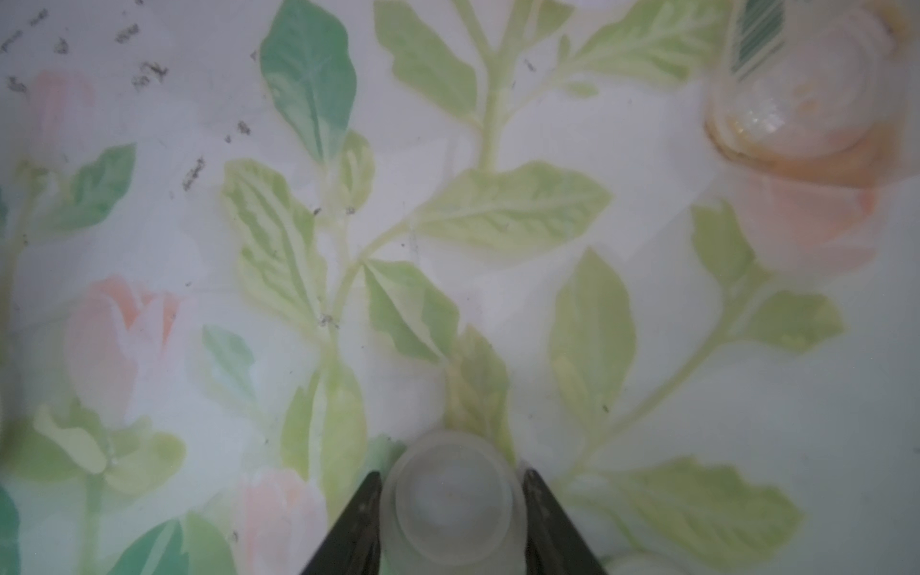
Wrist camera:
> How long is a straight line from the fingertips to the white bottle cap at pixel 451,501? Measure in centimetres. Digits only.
0.4
